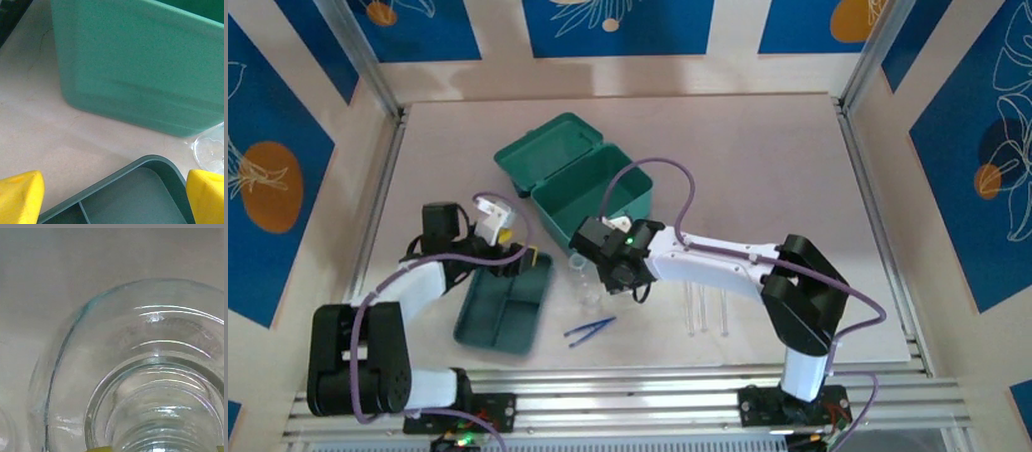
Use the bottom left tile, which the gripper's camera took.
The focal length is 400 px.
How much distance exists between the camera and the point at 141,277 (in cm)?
15.6

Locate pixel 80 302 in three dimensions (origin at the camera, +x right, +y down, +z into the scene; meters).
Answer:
(-0.012, -0.015, 0.160)

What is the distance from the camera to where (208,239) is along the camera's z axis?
0.153 m

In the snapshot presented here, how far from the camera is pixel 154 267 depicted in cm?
15.6

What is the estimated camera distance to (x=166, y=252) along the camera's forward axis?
15.5 cm

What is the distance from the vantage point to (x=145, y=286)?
0.155 metres

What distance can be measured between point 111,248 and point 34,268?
31 mm

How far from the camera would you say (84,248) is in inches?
6.19

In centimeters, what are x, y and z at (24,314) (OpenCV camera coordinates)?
(-3.4, -1.0, 16.2)

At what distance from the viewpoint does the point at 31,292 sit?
0.161 metres

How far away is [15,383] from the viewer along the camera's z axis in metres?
0.166

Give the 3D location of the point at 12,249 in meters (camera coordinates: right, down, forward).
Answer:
(-0.038, -0.035, 0.159)

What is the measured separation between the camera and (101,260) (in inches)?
6.19
